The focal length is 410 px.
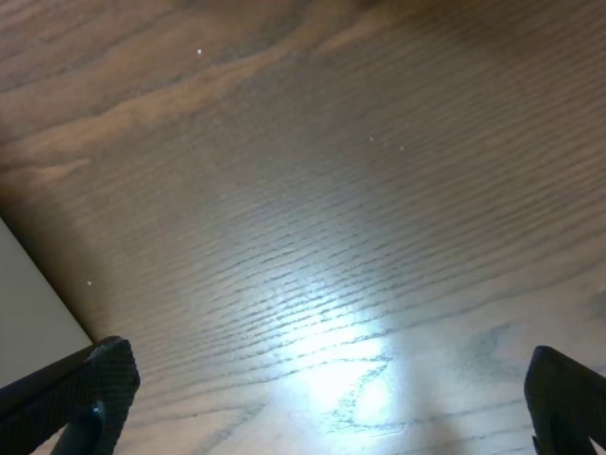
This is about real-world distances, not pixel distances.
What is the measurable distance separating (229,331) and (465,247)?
14.9 cm

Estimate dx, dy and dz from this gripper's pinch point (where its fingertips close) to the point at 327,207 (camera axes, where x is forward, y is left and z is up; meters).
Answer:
(0.133, -0.009, 0.045)

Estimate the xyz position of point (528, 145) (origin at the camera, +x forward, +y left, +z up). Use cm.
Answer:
(20.6, -11.7, 4.2)

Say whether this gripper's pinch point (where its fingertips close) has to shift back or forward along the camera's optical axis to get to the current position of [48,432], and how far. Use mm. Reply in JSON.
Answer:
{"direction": "back", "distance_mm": 23}

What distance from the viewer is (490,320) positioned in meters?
0.234

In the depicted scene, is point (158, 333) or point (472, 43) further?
point (158, 333)

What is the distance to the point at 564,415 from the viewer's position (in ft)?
0.254

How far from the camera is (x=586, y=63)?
193 millimetres

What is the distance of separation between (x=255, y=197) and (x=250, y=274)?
0.046 metres

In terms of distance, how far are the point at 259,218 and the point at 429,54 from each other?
0.406ft

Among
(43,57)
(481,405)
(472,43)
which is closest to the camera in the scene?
(472,43)

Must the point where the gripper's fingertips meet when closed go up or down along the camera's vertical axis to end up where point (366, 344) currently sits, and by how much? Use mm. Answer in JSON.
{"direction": "down", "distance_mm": 36}

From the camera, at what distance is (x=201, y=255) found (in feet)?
0.800

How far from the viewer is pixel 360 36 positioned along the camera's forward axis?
0.663 ft

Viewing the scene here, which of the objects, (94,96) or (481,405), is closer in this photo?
(94,96)

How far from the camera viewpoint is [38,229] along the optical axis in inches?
9.90

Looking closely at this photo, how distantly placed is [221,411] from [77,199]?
0.160 metres

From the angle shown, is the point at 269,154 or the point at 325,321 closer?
the point at 269,154

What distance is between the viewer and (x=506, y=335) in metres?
0.235

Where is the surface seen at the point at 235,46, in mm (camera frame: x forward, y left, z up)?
(210, 34, 93)

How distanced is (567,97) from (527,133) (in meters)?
0.025

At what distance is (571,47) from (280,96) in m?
0.146

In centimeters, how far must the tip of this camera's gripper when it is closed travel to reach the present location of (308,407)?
18.8

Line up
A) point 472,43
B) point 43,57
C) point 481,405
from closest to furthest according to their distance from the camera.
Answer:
point 472,43 → point 43,57 → point 481,405

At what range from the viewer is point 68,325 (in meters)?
0.256

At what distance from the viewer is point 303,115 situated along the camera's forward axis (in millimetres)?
216

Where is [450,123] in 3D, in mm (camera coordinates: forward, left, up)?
(208, -76, 54)
